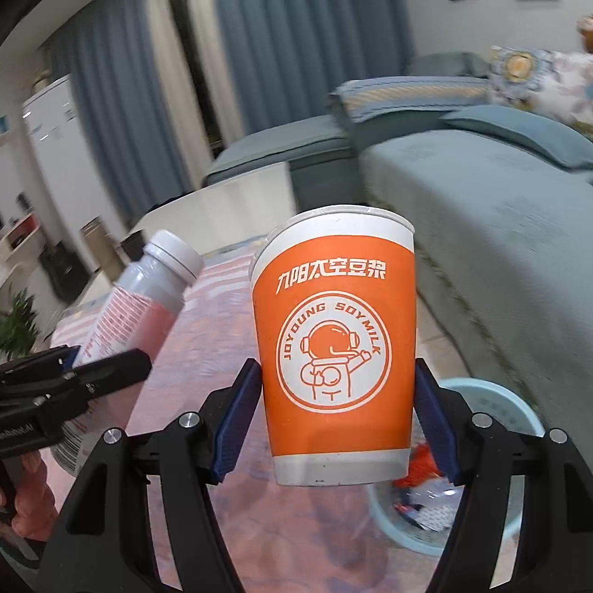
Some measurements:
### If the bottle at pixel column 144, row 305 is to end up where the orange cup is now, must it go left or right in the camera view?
right

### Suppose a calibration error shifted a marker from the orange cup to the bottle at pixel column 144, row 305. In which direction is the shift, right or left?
left

